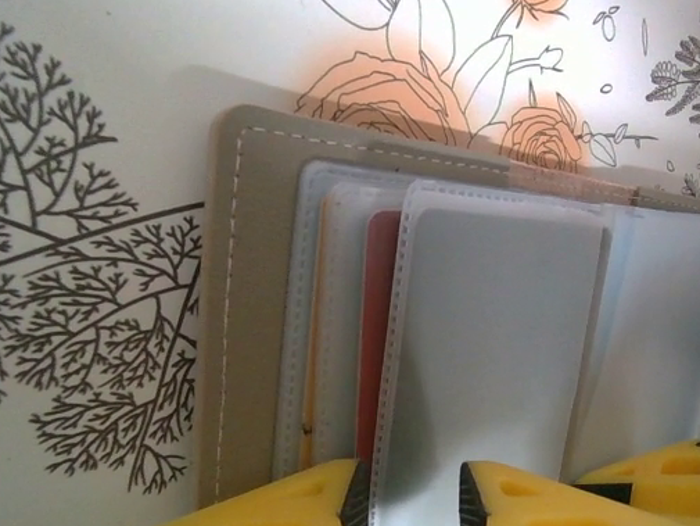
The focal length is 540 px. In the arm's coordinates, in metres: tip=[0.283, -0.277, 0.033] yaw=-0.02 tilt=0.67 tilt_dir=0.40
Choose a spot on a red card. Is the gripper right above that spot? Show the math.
Red card: at (380, 247)
Spot straight below the gripper: (389, 465)
Offset right in the picture ≈ -0.001 m
Offset up in the picture ≈ 0.041 m
Picture right, in the arm's axes = (cos(yaw), sin(yaw)) = (cos(-0.02), sin(-0.02)) = (1.000, -0.020)
Picture up, in the arm's axes = (-sin(yaw), cos(yaw)) = (0.020, 1.000)
Move = offset right × picture right + offset up × picture up = -0.001 × (1.000, -0.020) + 0.041 × (0.020, 1.000) = (0.000, 0.041) m
Goal = tip + move = (0.283, -0.277) + (0.000, 0.041) = (0.283, -0.236) m
Distance to move = √(0.000² + 0.041²) = 0.041 m
Lined up (within 0.02 m)? 0.041 ≥ 0.02, so no
